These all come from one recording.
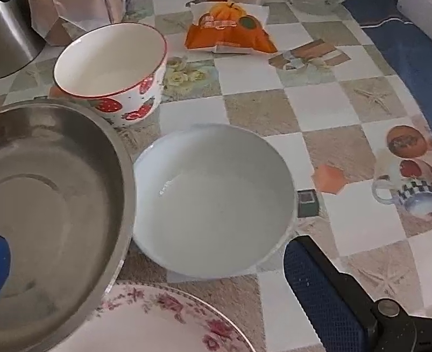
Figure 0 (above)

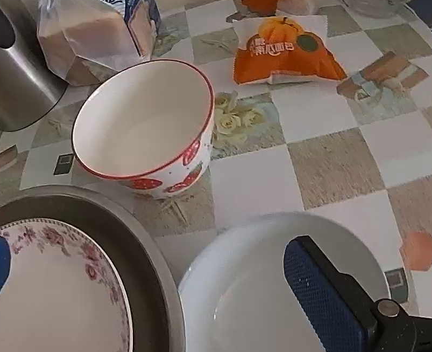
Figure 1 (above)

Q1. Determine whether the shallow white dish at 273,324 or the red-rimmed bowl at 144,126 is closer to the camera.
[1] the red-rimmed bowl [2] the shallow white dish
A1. 2

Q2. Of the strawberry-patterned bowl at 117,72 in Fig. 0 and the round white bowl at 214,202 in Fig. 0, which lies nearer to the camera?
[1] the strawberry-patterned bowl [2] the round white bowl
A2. 2

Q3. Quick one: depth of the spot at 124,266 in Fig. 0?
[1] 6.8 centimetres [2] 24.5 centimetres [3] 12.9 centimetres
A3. 2

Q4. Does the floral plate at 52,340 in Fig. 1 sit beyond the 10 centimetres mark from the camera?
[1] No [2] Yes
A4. 2

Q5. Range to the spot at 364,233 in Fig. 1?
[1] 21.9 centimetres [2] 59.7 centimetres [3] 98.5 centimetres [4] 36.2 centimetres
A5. 1

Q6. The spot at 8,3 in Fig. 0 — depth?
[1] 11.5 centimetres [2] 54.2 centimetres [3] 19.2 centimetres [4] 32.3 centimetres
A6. 4

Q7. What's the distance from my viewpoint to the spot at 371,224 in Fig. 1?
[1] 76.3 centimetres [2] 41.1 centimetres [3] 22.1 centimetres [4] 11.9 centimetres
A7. 3

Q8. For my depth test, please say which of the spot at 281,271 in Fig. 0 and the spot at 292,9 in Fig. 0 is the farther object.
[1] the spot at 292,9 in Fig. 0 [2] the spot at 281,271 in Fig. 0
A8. 1

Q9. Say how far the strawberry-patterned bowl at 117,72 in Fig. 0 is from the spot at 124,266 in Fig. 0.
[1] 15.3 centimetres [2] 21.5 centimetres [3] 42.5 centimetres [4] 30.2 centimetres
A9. 2

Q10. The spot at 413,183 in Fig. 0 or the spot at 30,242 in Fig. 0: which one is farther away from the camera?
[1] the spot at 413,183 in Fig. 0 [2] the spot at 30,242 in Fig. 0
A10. 1

